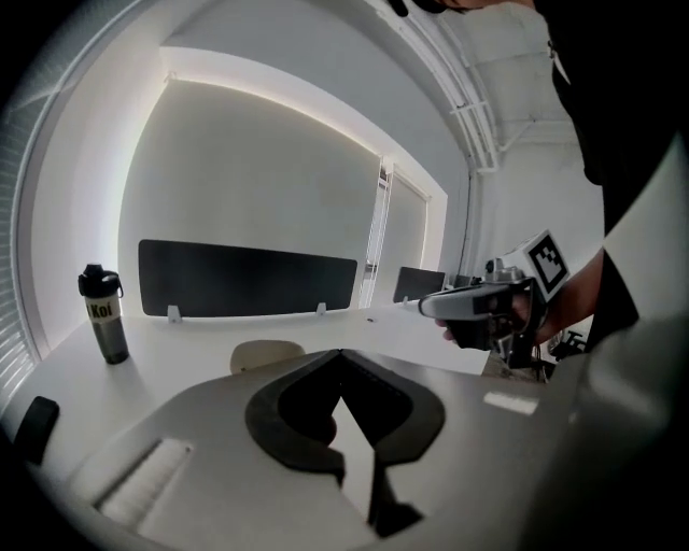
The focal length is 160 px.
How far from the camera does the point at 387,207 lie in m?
1.16

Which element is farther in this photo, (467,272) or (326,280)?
(467,272)

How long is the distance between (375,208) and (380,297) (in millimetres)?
680

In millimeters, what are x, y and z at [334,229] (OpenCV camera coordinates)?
(-53, -242, 894)

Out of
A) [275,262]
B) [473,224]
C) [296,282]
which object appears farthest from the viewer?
[473,224]

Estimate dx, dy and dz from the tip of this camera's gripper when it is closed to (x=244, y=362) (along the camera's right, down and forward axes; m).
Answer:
(-0.208, 0.128, 0.165)

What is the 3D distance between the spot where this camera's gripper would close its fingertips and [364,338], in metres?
0.48

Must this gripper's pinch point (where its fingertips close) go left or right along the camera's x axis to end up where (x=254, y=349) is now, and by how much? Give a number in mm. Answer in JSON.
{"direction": "left", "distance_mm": 203}

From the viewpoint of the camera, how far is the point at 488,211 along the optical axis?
2217mm

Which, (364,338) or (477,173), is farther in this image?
(477,173)

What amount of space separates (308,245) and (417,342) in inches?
26.16

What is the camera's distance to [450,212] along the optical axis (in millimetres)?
1600

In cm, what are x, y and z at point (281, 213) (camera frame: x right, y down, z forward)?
(-28.8, -27.4, 70.2)

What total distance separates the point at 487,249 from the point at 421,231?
1822 millimetres

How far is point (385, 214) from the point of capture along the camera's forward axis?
116.6 centimetres

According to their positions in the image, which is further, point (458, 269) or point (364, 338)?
point (458, 269)

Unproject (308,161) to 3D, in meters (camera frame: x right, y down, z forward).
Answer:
(-0.180, -0.568, 0.727)

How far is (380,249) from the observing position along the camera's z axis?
1.19 meters

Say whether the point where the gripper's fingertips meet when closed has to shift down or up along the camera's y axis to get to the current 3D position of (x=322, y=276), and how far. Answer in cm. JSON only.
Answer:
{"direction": "up", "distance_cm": 4.0}

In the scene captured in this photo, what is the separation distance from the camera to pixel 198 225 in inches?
19.65

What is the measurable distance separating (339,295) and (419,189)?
1.38 metres

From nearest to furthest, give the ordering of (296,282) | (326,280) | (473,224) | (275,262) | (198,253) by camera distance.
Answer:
1. (198,253)
2. (275,262)
3. (296,282)
4. (326,280)
5. (473,224)

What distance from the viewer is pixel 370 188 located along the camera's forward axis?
1008 millimetres

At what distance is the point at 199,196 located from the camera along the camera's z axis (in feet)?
1.57

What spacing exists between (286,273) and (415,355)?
51.9 centimetres

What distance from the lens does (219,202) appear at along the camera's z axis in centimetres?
53.1

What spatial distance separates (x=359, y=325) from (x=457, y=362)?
0.39 metres
